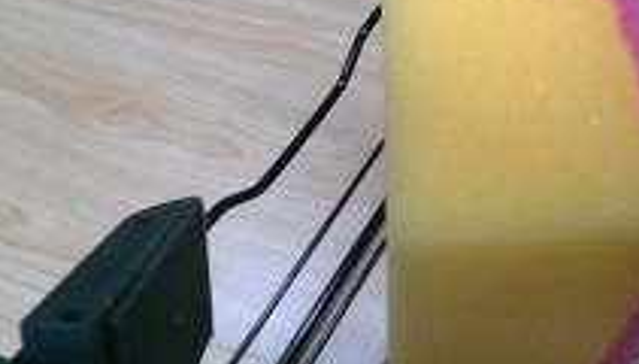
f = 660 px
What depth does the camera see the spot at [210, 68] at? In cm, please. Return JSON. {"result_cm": 29.7}
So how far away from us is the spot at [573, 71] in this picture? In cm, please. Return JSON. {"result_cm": 6.2}
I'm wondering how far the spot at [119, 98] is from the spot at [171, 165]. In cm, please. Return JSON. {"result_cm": 4.9}
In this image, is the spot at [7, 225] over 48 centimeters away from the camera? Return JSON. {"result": false}
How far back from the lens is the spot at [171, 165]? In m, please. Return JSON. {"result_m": 0.262}
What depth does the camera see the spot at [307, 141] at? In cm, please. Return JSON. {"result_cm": 26.1}
